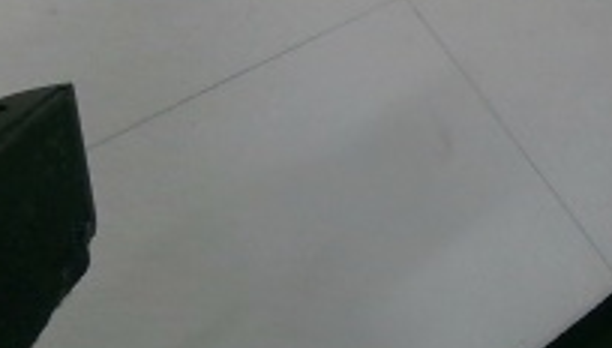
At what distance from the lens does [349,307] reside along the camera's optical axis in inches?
6.44

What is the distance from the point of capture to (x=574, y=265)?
0.174m

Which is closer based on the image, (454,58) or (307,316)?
(307,316)

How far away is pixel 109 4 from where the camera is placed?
188mm

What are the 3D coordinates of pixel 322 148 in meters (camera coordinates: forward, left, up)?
(0.179, -0.005, 0.007)

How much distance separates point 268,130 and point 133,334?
0.205ft

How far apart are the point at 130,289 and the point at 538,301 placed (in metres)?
0.105

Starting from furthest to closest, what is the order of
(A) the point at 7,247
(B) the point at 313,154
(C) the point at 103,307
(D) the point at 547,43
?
(D) the point at 547,43
(B) the point at 313,154
(C) the point at 103,307
(A) the point at 7,247

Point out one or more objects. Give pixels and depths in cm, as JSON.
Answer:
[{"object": "bare desk", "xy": [247, 37], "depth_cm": 18.9}]

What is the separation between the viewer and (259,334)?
159 mm

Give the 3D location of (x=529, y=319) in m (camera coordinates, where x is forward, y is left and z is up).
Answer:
(0.168, -0.059, -0.038)

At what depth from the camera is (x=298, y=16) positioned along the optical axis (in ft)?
0.635

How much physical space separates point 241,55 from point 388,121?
1.80 inches

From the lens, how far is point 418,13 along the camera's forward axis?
199mm

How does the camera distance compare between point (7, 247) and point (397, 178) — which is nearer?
point (7, 247)

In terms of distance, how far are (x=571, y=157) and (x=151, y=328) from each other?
125 millimetres

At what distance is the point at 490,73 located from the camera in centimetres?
19.4

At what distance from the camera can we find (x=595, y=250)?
0.579ft
